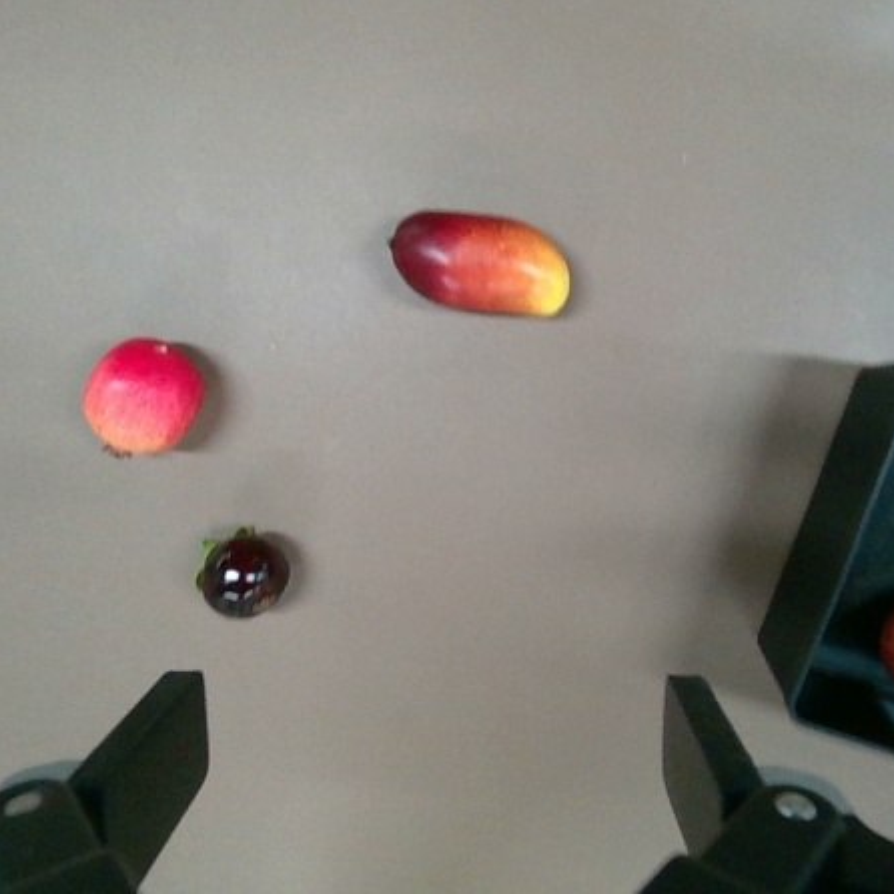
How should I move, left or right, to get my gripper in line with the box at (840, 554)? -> right
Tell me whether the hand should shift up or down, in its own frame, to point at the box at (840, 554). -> down
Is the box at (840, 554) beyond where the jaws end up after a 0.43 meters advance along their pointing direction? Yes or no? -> no
